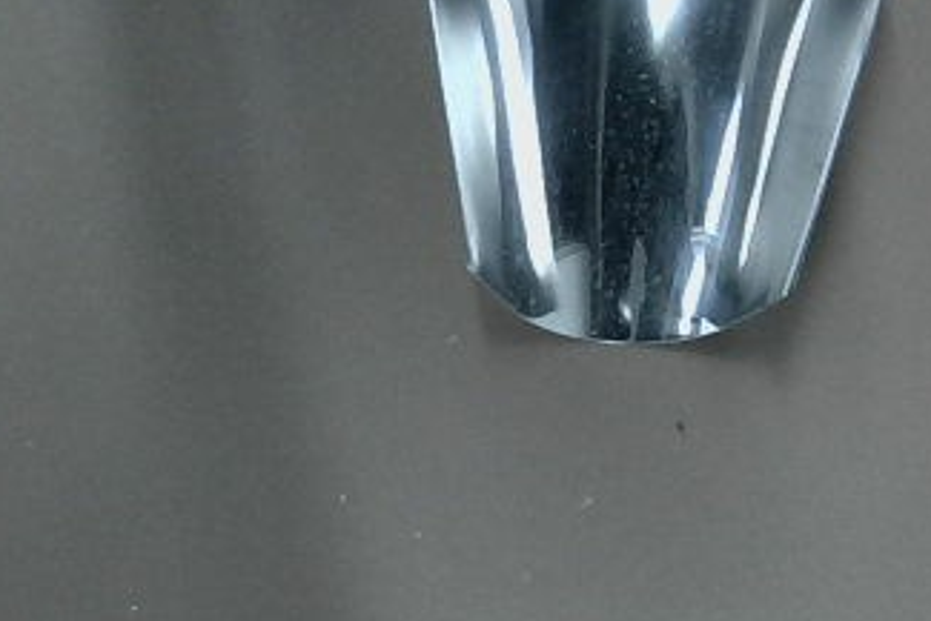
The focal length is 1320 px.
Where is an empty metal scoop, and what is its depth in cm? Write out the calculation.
Location: (657, 24)
Opposite edges: (433, 52), (869, 52)
Size in pixels = 869 − 433 = 436 px
True size ≈ 9.2 cm
Depth = focal length × true size ÷ size in pixels = 1320 × 9.2 ÷ 436 = 27.9 cm
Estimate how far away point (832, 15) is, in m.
0.271
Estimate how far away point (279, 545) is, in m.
0.302
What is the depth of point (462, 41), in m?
0.283
